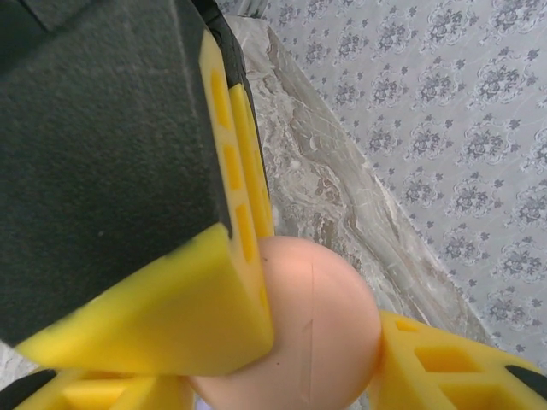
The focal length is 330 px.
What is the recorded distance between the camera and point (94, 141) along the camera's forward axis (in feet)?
0.147

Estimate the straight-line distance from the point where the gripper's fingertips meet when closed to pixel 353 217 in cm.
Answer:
44.9

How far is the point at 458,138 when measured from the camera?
1.694 feet

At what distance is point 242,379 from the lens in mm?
70

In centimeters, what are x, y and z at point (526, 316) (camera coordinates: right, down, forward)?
(38.5, 17.0, 50.4)

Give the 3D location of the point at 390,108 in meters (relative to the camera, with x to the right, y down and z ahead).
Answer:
(0.204, -0.171, 0.588)

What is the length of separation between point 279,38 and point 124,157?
0.785 metres

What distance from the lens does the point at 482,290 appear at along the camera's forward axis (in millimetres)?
544

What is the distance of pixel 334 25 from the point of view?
2.071ft

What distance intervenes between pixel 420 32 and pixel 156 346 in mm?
605

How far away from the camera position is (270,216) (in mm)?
99

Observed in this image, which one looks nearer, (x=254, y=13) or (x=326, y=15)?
(x=326, y=15)

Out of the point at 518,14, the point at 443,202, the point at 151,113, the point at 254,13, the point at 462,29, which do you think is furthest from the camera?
the point at 254,13

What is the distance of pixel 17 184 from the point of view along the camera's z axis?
4.6 centimetres

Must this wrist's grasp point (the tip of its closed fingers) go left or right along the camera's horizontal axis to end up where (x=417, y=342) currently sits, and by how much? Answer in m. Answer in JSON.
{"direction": "right", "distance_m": 0.030}

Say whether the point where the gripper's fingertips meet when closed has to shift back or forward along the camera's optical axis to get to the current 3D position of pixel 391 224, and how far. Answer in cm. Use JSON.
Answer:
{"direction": "forward", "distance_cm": 46.7}

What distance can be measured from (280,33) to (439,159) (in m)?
0.442

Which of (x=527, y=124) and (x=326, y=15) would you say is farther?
(x=326, y=15)

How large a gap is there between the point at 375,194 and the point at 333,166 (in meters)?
0.090

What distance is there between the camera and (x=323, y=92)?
687 mm

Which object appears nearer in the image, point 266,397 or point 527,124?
point 266,397

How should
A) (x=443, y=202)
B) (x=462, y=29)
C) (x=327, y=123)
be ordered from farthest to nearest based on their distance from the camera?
(x=327, y=123) > (x=443, y=202) > (x=462, y=29)

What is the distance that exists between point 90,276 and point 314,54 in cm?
71.8

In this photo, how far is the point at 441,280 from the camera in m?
0.543

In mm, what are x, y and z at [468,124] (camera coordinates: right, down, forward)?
(294, -123, 501)

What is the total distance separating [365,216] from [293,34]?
0.432 metres

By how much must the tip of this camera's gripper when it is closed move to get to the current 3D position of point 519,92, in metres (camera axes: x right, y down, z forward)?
(0.330, -0.188, 0.353)
